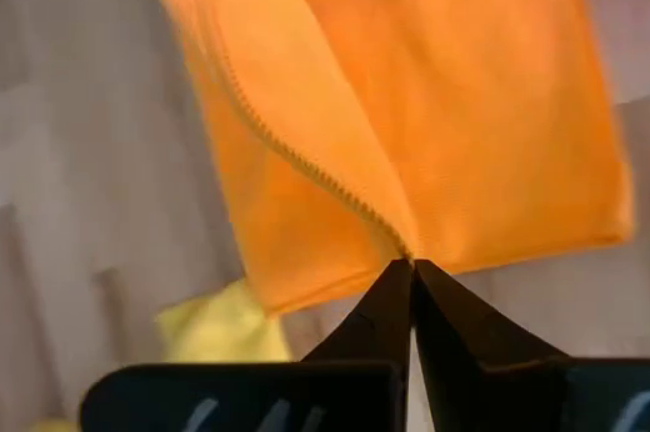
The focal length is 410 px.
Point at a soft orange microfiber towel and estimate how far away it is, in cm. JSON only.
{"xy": [403, 100], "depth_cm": 21.3}
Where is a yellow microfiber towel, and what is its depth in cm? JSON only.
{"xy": [216, 327], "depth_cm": 23.0}
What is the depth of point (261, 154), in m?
0.22
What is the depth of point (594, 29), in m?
0.21
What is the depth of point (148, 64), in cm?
23.7
